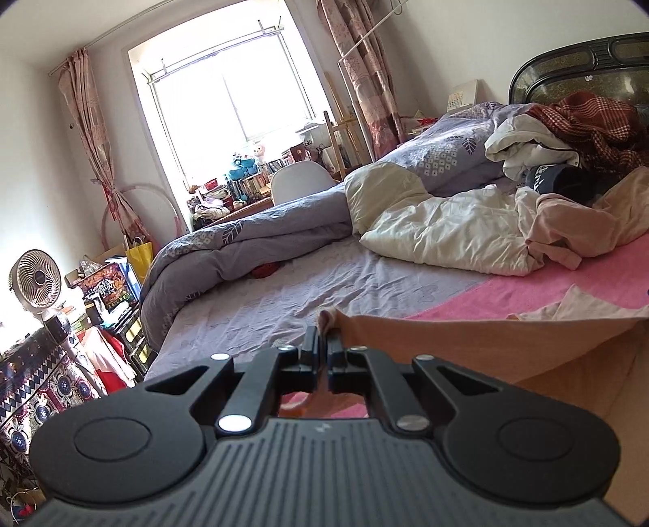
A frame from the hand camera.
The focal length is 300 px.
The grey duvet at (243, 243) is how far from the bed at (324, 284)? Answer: 33.6 centimeters.
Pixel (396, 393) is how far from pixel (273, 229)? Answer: 86.5 centimeters.
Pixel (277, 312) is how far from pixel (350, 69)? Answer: 205.4 centimeters.
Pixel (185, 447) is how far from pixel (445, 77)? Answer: 242.8 centimeters.
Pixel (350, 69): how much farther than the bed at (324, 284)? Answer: 125.1 centimeters.
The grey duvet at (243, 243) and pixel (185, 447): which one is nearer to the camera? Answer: Pixel (185, 447).
